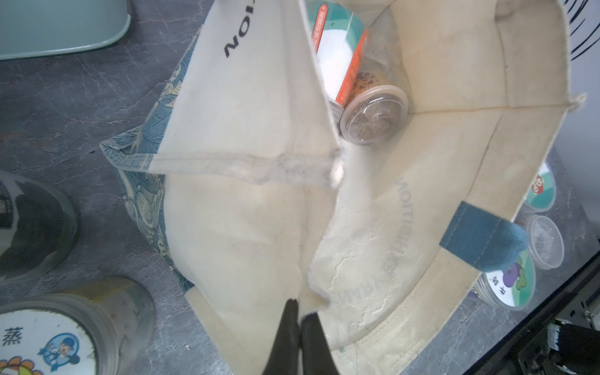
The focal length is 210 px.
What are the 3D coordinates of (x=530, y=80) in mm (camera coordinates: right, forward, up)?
(168, 151, 74)

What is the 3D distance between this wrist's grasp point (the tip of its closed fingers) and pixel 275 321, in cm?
2.9

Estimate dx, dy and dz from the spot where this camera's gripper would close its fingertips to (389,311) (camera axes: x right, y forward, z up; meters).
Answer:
(0.079, 0.086, -0.048)

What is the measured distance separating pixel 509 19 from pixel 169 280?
346 millimetres

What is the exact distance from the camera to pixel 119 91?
0.754 feet

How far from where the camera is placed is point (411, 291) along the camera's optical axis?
0.607ft

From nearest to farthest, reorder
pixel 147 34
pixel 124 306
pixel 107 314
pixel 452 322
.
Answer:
1. pixel 107 314
2. pixel 124 306
3. pixel 147 34
4. pixel 452 322

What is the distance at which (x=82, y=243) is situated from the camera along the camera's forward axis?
0.197 meters

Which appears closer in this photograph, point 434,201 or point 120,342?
point 120,342

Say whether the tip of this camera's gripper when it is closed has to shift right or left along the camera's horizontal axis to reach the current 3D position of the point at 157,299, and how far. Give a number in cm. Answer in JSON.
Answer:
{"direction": "left", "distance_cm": 13.8}

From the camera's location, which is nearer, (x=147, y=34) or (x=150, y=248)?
(x=150, y=248)

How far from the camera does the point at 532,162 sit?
0.501ft

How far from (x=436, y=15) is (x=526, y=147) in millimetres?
127

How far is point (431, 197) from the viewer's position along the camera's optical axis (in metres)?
0.205

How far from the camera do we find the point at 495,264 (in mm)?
156

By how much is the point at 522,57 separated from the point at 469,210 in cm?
11.1

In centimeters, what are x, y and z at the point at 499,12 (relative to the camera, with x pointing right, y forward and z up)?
(14.3, 14.9, 11.8)

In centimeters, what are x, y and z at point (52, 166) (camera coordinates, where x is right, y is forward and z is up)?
(-23.6, 20.1, 2.2)

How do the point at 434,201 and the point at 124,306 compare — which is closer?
the point at 124,306

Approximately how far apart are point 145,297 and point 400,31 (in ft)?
1.162

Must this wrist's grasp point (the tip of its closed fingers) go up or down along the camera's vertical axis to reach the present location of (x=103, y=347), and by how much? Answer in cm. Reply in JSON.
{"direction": "down", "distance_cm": 3.9}

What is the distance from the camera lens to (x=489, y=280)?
0.719 feet

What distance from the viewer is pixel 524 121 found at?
15.8cm

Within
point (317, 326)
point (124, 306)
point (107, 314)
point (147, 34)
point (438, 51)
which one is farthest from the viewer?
point (147, 34)

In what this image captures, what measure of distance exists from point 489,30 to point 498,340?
39.3 cm

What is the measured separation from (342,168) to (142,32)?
319mm

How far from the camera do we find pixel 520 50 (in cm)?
15.0
